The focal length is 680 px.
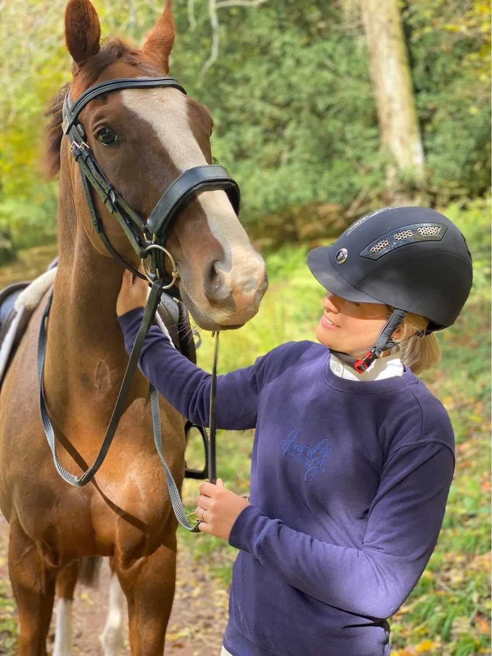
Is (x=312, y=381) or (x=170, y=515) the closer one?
(x=312, y=381)

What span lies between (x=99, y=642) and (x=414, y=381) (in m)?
3.26

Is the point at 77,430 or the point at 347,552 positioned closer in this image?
the point at 347,552

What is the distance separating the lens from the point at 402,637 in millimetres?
3678

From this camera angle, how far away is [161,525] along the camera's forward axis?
2340mm

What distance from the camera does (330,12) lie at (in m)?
12.6

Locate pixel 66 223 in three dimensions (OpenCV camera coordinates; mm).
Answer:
(-570, -331, 2152)

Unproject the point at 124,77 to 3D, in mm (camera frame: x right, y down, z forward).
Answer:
(-342, -705, 1903)

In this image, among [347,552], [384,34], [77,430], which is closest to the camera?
[347,552]

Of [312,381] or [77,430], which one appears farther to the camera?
[77,430]

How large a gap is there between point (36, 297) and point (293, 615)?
1.82 metres

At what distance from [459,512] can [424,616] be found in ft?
3.53

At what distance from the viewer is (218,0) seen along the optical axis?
12562mm

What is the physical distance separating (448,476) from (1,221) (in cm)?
1353

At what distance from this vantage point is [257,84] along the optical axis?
12.6 m

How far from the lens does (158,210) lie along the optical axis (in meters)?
1.71

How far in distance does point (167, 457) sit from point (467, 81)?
32.4 ft

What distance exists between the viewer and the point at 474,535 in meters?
4.35

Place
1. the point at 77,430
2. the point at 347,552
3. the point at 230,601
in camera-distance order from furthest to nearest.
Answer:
1. the point at 77,430
2. the point at 230,601
3. the point at 347,552

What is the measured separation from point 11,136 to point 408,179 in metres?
8.03

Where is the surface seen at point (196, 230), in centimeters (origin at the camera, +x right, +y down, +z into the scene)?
(-12, -24, 166)

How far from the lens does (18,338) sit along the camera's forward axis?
286 centimetres

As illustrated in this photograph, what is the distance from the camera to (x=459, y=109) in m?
11.1
